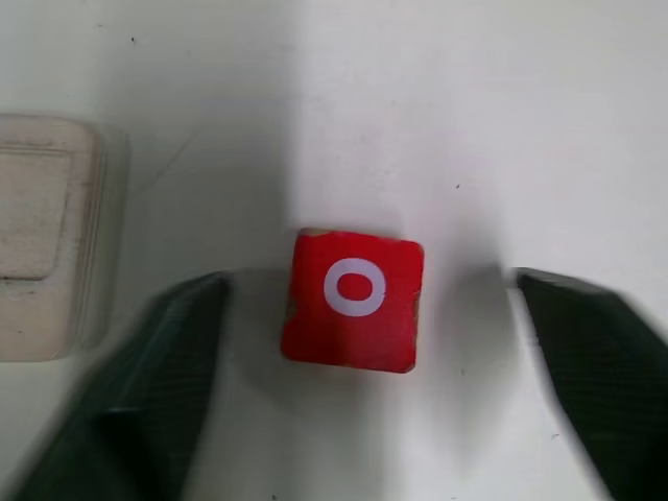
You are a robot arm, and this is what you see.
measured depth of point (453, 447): 10.1 cm
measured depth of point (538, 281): 8.8 cm
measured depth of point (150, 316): 7.0 cm
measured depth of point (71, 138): 10.1 cm
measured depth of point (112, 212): 10.0 cm
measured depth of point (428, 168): 11.2 cm
